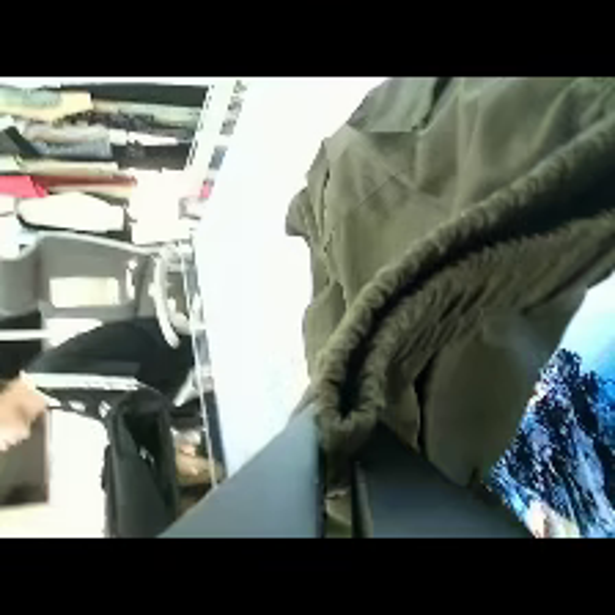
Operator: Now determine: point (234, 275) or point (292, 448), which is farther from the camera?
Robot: Point (234, 275)
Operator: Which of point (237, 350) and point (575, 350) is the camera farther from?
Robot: Point (237, 350)
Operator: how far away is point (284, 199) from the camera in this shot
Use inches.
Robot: 26.9 in
